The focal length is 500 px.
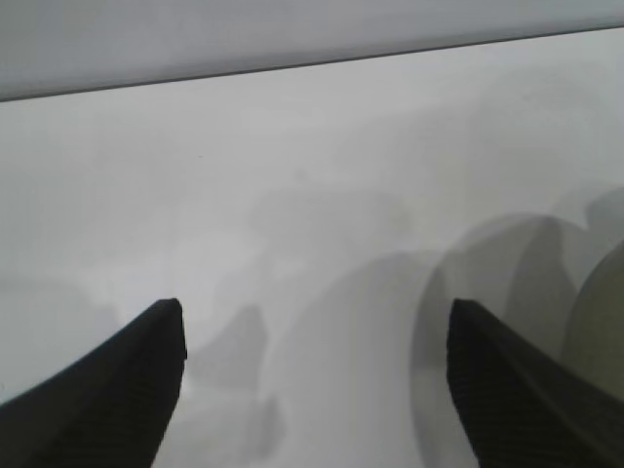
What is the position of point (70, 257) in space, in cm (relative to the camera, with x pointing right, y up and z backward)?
(-11.5, -1.7, -23.3)

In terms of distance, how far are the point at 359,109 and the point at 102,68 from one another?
6.00 inches

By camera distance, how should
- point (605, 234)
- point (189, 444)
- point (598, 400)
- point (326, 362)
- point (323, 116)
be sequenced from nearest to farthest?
point (598, 400) < point (189, 444) < point (326, 362) < point (323, 116) < point (605, 234)

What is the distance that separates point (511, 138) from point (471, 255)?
0.105 meters

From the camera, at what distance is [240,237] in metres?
0.268

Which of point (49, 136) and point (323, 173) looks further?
point (323, 173)

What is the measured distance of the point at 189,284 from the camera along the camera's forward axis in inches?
9.86

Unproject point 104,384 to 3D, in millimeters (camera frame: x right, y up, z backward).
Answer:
(-35, -27, -82)

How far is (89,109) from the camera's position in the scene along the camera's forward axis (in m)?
0.258

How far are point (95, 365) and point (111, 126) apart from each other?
19.9 centimetres

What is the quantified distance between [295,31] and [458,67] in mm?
135

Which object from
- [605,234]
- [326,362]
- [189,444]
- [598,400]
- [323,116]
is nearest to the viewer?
[598,400]

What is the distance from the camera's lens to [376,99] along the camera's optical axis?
1.096ft

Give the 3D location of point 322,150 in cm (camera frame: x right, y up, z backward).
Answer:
(0.1, 4.3, -30.5)

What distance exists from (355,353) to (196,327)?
0.087 metres

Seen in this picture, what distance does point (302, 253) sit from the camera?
0.917 ft

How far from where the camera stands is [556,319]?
33.4 cm

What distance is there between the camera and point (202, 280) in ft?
0.831

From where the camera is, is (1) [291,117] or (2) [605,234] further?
(2) [605,234]

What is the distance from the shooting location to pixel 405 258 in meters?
0.305

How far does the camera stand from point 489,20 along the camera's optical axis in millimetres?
383

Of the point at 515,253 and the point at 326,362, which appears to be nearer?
the point at 326,362
